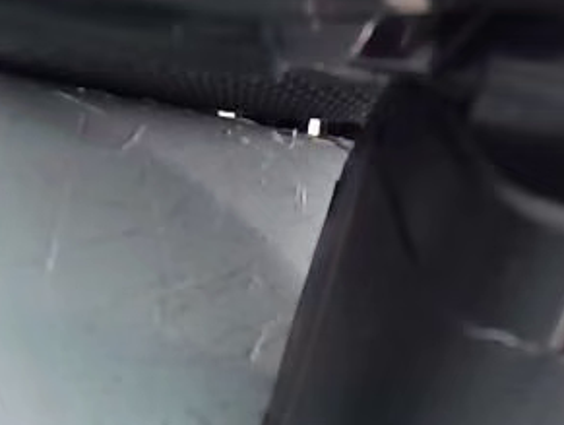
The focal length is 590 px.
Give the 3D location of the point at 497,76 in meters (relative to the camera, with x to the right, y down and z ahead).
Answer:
(0.017, -0.011, 0.049)

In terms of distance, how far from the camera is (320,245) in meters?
0.066

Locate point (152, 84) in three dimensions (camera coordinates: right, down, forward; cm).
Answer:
(-1.6, -1.6, 7.6)

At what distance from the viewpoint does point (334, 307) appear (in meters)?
0.060

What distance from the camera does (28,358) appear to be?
0.071 m

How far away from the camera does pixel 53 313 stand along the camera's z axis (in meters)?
0.072

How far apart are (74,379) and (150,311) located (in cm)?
1.3

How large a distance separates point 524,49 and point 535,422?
3.3cm

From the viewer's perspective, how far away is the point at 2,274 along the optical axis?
0.235 ft

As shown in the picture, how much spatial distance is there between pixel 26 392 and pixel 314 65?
0.053 metres

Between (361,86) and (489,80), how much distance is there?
0.020 m

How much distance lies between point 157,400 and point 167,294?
0.046 feet

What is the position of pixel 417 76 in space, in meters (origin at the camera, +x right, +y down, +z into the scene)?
(0.012, -0.012, 0.056)

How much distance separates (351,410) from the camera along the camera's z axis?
0.191 feet

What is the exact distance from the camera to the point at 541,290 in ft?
0.158

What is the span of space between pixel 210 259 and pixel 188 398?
0.019 m

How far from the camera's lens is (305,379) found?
6.4cm

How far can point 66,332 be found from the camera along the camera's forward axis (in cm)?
7.2
